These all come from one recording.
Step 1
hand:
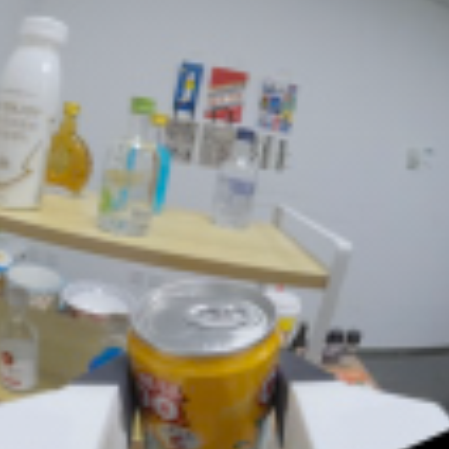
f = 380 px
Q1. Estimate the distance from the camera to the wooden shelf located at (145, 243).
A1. Approx. 0.24 m.

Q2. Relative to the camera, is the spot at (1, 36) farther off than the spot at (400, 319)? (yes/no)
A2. No.

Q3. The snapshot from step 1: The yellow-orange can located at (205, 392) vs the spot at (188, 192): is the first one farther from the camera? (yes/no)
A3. No.

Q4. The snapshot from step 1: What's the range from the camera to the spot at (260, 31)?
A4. Approx. 1.95 m.

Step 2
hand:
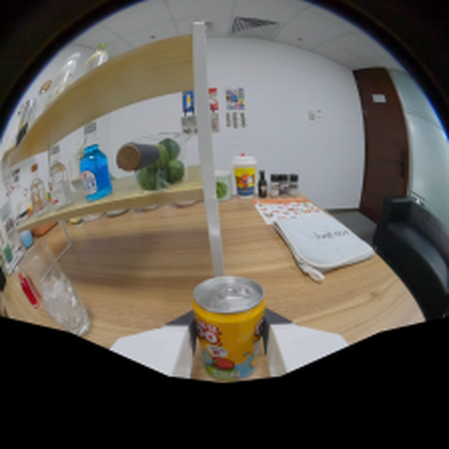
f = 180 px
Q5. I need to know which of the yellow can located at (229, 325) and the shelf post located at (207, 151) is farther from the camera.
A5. The shelf post.

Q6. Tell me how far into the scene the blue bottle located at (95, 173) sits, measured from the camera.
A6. Approx. 0.15 m.

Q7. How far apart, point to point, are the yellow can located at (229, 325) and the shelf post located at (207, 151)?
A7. Approx. 0.13 m.

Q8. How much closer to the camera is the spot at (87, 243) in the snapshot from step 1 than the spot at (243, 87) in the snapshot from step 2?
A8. 1.27 m.

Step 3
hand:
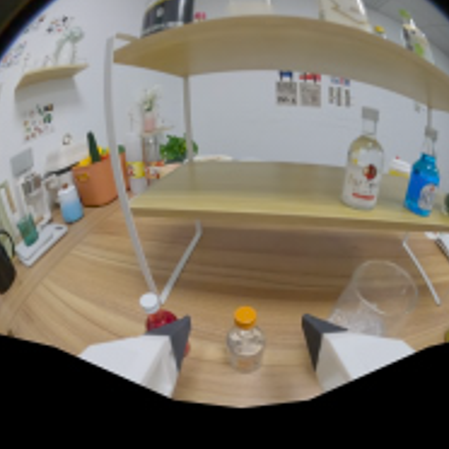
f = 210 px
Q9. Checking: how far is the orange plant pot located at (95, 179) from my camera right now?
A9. Approx. 0.57 m.

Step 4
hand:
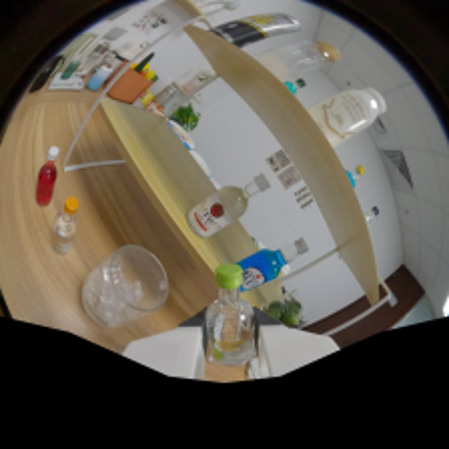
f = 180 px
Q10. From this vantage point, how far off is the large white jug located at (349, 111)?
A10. Approx. 0.11 m.

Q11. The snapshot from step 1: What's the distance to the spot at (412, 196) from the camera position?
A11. Approx. 2.20 m.

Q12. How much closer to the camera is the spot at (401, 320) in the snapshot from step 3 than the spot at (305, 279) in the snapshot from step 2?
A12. 0.15 m.

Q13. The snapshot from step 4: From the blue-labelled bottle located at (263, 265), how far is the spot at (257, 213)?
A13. Approx. 1.86 m.

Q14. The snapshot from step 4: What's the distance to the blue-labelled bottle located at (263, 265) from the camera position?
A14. Approx. 0.19 m.

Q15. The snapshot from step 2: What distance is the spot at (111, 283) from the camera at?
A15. Approx. 0.26 m.

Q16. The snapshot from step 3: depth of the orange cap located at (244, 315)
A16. Approx. 0.16 m.

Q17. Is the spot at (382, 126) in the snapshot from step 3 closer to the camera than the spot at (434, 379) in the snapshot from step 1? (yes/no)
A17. Yes.

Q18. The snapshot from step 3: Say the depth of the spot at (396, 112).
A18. Approx. 1.30 m.

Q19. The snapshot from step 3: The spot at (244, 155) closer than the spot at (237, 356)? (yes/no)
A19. No.

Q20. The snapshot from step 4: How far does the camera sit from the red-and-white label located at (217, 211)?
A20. Approx. 0.18 m.

